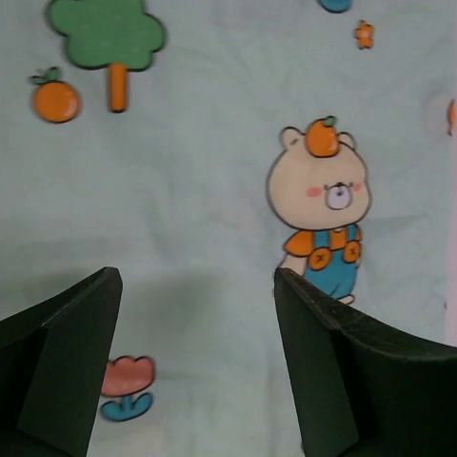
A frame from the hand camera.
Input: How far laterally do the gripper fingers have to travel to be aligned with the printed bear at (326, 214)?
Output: right by 3.0 in
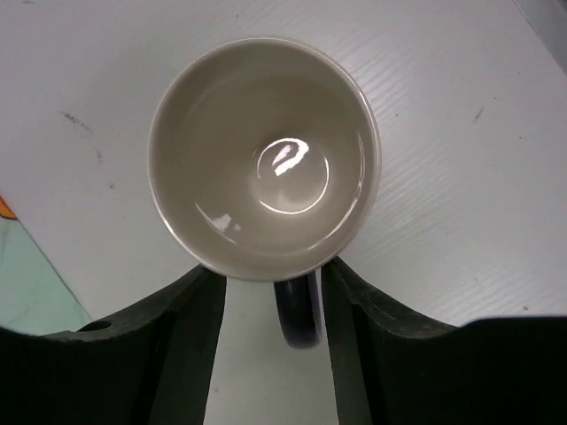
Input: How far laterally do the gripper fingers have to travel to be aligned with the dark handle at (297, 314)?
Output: right by 0.4 in
